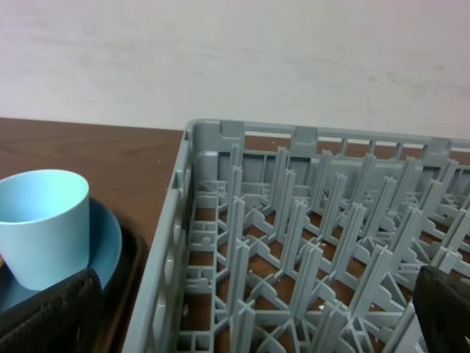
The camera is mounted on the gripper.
Drag the light-blue cup horizontally toward the nearest side edge of the frame. Which of its sides is at the front, left or right?
A: left
B: right
=> A
If the light-blue cup were reflected across the gripper in the camera view, which side of the gripper would it end up on, left or right?
A: right
B: left
=> A
